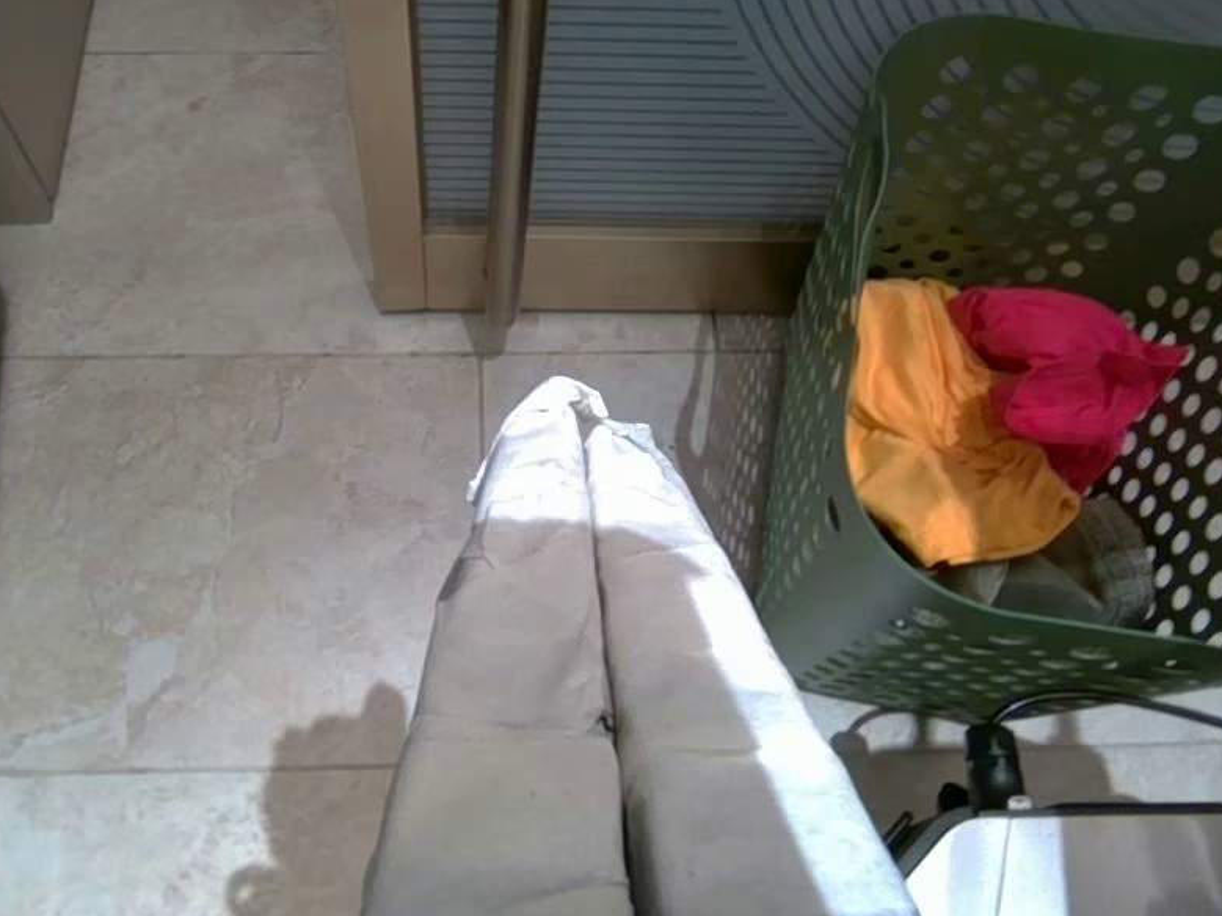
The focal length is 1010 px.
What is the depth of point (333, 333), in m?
0.861
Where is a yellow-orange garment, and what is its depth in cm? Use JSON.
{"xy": [963, 491], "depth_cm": 67.5}
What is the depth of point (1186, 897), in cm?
46.9
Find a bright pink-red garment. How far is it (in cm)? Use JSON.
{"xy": [1075, 392], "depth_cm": 66.2}
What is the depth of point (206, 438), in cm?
82.9
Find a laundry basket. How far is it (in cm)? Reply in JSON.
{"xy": [1123, 170], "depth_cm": 65.6}
